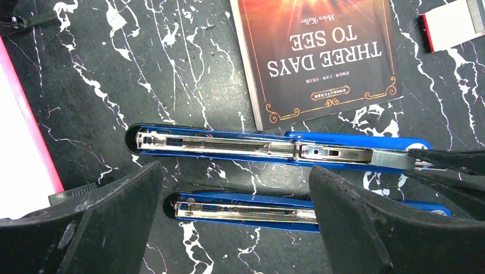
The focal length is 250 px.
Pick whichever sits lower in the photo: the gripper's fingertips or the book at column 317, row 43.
The gripper's fingertips.
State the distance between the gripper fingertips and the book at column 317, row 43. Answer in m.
0.145 m.
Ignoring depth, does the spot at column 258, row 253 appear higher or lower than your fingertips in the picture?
Lower.
